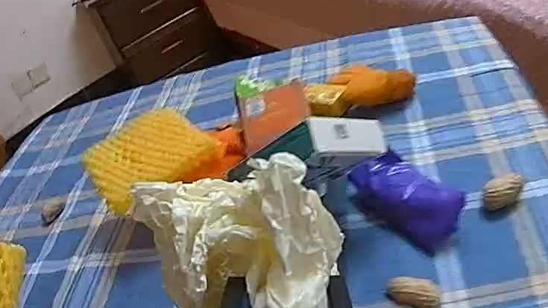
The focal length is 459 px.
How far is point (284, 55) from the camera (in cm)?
48.3
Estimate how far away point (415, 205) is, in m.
0.241
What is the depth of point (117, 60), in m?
1.844
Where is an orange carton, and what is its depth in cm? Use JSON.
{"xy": [277, 114], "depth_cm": 29.1}
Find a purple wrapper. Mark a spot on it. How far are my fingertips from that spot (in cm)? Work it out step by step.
Where the fingertips would meet: pixel (286, 300), depth ~ 12.9 cm
Purple wrapper: pixel (404, 198), depth ~ 24.7 cm
Ahead = object depth - fingertip depth = 24.7 - 12.9 = 11.8 cm
Right of the fingertips ~ 6.6 cm
Down from the fingertips ~ -2.4 cm
Total distance = sqrt(ahead**2 + right**2 + down**2) = sqrt(11.8**2 + 6.6**2 + (-2.4)**2) = 13.7 cm
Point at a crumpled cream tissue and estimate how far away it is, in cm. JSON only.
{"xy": [250, 230], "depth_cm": 11.3}
